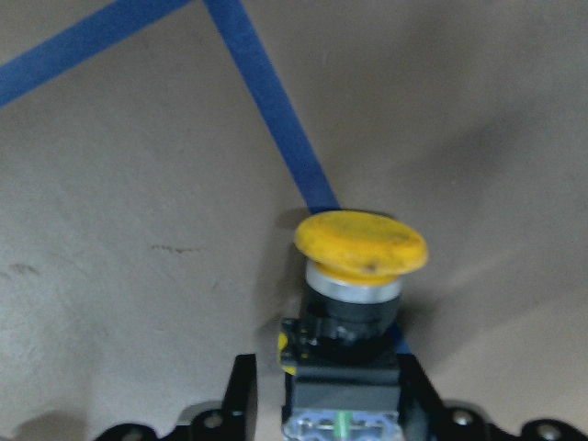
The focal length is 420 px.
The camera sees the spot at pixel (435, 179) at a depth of 143 millimeters.
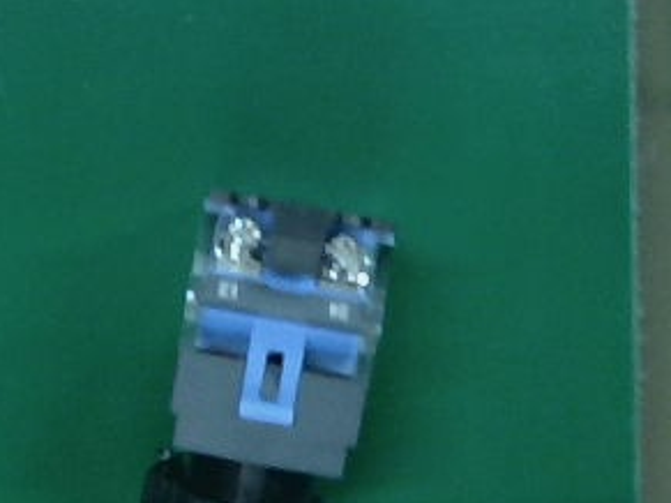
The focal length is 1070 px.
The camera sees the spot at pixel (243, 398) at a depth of 167 millimeters.
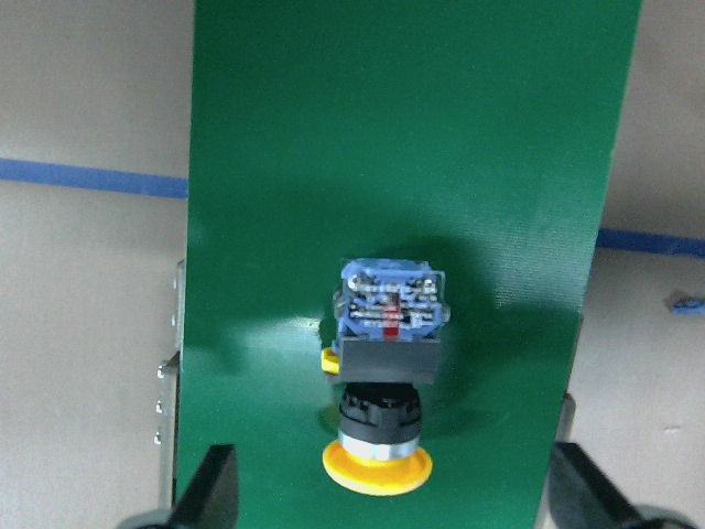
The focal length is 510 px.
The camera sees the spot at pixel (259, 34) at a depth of 168 millimeters.
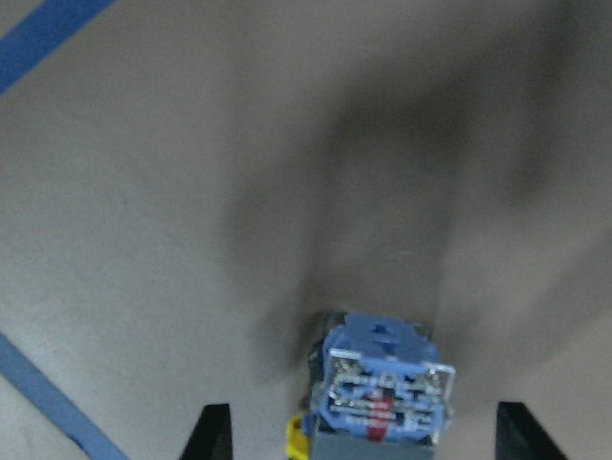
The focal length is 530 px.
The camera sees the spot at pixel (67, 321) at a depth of 160 millimeters.
